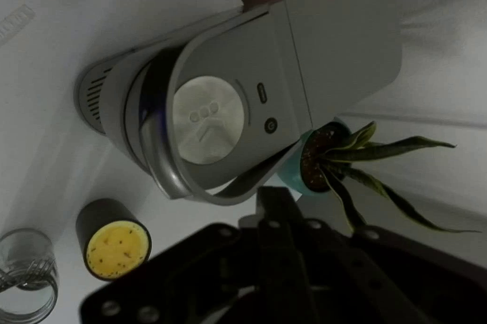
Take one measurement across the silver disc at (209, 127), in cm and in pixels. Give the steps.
Actual size ≈ 6.4 cm
Edges: (203, 76), (214, 162)
Apparent size = sqrt((214 - 203)^2 + (162 - 76)^2) = 87 px
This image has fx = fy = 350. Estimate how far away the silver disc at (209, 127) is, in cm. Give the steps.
Distance from the camera = focal length * actual size / apparent size = 350 * 6.4 / 87 = 25.7 cm
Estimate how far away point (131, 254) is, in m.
0.474
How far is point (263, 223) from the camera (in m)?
0.128
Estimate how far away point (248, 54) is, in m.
0.254
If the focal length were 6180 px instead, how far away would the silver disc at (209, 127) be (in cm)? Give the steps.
Distance from the camera = focal length * actual size / apparent size = 6180 * 6.4 / 87 = 454.6 cm
